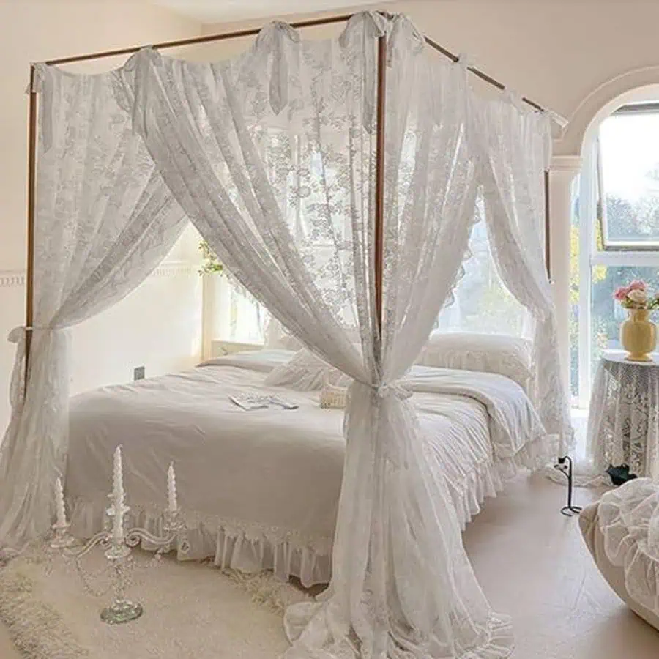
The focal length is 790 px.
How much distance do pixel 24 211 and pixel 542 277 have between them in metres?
2.89

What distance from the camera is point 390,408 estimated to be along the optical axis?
2.60 m

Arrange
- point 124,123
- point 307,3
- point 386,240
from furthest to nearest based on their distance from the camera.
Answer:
1. point 307,3
2. point 124,123
3. point 386,240

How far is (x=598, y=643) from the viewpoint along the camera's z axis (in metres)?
2.64

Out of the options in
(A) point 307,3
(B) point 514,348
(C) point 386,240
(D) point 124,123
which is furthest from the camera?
(A) point 307,3

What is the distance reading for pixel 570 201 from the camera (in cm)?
498

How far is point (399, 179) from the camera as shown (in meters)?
2.60

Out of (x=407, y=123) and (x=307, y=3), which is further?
(x=307, y=3)

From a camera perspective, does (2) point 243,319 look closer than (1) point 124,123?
No

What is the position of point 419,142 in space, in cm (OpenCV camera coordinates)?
(31, -64, 269)

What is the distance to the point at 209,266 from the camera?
5812 mm

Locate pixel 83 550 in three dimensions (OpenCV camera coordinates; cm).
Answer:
(-86, 77, 275)

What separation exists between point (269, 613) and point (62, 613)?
715 millimetres

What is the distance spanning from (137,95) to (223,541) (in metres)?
1.72

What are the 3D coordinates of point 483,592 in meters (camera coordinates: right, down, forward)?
(0.59, 1.00, 3.00)

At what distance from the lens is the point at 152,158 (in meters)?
2.88

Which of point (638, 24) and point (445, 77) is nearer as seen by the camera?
point (445, 77)

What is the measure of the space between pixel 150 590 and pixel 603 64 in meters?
3.94

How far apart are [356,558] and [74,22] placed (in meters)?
3.82

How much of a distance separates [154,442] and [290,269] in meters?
1.05

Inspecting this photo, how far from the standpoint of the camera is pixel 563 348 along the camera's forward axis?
4.96 metres

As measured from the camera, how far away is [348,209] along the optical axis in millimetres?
2582

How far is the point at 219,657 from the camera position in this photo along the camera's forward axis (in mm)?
2465
